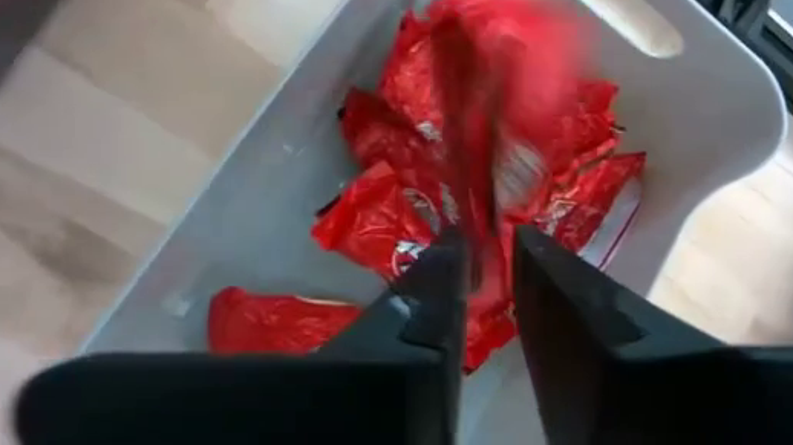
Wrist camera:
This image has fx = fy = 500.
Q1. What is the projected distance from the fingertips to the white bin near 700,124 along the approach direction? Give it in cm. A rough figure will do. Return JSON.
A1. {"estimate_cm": 8}

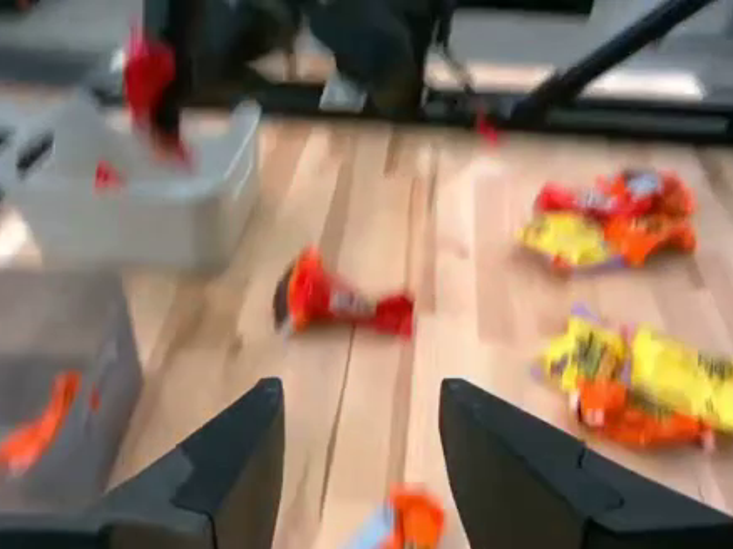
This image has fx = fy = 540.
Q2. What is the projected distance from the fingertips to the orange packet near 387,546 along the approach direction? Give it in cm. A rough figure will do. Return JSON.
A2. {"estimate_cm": 12}

